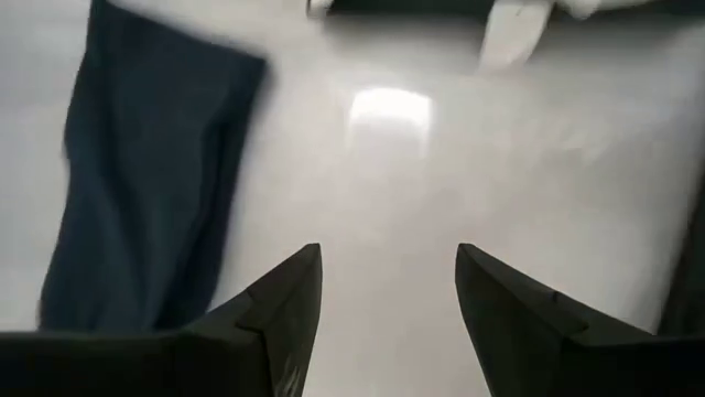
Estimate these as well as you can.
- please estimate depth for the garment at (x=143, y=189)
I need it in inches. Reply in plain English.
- Looking through the camera, the garment at (x=143, y=189) is about 12.8 in away.
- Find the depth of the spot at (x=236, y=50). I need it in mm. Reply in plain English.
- Along the camera's viewing axis, the spot at (x=236, y=50) is 318 mm out.
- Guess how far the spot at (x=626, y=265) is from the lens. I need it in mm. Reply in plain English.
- Measured from the camera, the spot at (x=626, y=265) is 239 mm away.
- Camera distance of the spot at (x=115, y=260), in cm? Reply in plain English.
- In this image, the depth of the spot at (x=115, y=260) is roughly 31.7 cm.
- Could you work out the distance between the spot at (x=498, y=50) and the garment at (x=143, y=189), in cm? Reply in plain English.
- Taking depth into account, the spot at (x=498, y=50) and the garment at (x=143, y=189) are 32.0 cm apart.
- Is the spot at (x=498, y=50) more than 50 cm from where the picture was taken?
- no
